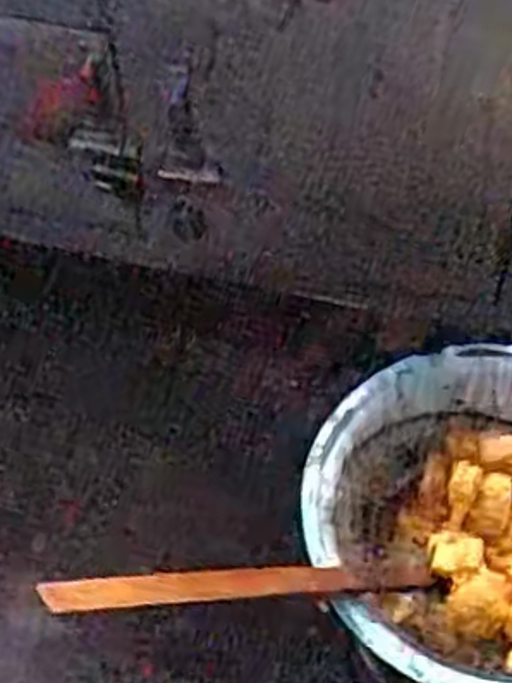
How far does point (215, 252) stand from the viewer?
4.769 feet

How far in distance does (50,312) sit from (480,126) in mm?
666

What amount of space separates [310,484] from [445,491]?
0.525 ft

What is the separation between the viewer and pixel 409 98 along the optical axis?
122.8cm

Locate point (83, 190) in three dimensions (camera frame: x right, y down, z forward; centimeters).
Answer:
(-22.5, -19.6, 141.2)

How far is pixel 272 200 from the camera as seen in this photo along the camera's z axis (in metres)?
1.393

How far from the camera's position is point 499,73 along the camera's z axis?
1159 millimetres

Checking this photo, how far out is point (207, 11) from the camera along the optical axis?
1.177 meters

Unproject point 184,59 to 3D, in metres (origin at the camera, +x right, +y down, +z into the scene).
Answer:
(-0.079, -0.317, 1.228)

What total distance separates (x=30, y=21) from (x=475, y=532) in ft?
2.512

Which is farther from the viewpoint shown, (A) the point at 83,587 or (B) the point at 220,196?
(B) the point at 220,196

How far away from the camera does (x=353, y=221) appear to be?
4.626ft

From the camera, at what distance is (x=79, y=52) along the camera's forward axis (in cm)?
126.2

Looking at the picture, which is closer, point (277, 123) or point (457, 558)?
point (457, 558)

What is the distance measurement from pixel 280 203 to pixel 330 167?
92mm

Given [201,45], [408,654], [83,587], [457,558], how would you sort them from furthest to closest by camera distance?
1. [201,45]
2. [457,558]
3. [408,654]
4. [83,587]

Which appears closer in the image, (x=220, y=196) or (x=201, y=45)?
(x=201, y=45)

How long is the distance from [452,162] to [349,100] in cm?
15.7

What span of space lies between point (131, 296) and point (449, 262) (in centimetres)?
45.2

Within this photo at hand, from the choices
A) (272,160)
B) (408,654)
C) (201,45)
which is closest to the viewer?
(408,654)

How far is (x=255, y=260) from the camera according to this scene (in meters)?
1.477

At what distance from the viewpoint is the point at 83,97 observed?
130.3 centimetres

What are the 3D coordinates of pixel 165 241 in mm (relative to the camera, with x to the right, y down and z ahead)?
(-121, -133, 1441)
